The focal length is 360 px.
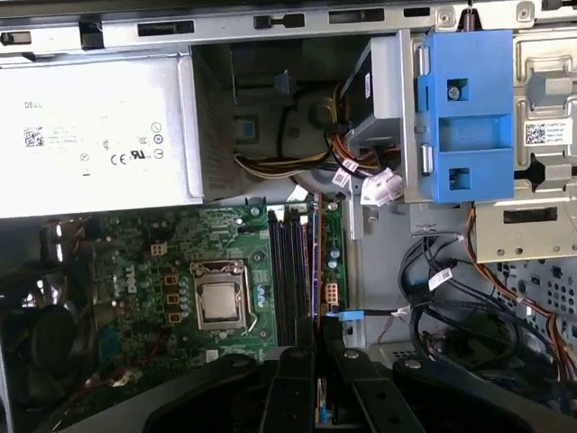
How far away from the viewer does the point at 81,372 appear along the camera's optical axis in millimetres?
271

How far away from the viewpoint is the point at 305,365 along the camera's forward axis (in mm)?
106

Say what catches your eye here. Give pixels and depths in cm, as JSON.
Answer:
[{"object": "caddy", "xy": [464, 117], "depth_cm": 17.7}, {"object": "motherboard", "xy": [136, 262], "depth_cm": 33.7}]

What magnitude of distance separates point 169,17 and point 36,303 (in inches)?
7.57

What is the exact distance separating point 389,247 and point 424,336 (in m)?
0.088

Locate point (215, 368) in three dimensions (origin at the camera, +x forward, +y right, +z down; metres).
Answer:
(0.103, -0.021, 0.043)

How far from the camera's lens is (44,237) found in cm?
27.2

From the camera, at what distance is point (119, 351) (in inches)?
13.59

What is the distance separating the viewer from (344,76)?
0.961 ft

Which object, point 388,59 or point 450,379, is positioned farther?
point 388,59

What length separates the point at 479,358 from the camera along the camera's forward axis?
0.313m

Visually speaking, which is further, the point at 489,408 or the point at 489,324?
the point at 489,324

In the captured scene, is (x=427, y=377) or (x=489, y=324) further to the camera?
(x=489, y=324)

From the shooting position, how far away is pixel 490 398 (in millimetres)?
87

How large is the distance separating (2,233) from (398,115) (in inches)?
10.10

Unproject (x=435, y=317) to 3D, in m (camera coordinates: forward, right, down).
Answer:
(0.340, 0.141, 0.093)

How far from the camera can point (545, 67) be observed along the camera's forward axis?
0.591 ft

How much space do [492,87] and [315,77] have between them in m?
0.159
